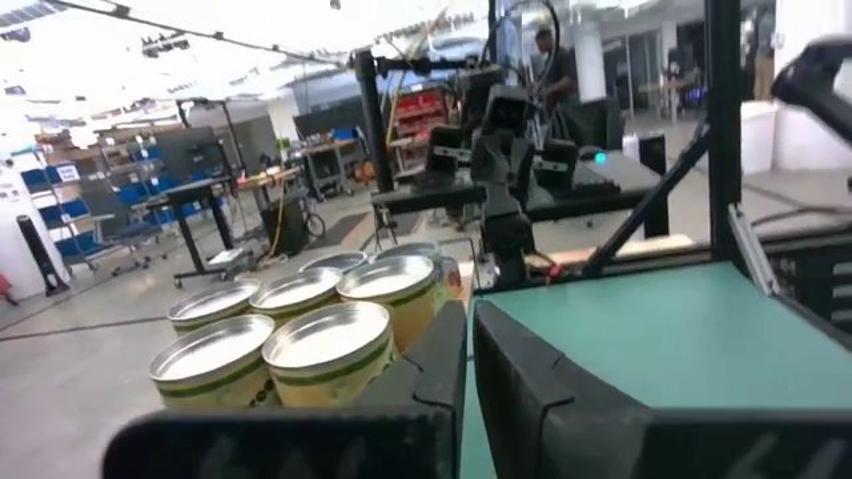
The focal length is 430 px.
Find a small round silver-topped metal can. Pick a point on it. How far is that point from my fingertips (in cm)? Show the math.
Where the fingertips would meet: pixel (469, 318), depth ~ 11.0 cm
Small round silver-topped metal can: pixel (220, 304), depth ~ 31.8 cm
Forward = object depth - fingertip depth = 31.8 - 11.0 = 20.8 cm
Right of the fingertips ~ -16.5 cm
Down from the fingertips ~ 2.6 cm
Straight-line distance = sqrt(forward**2 + right**2 + down**2) = sqrt(20.8**2 + (-16.5)**2 + 2.6**2) = 26.7 cm
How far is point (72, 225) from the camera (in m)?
4.928
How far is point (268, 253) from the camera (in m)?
4.415
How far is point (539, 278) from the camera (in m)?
0.796
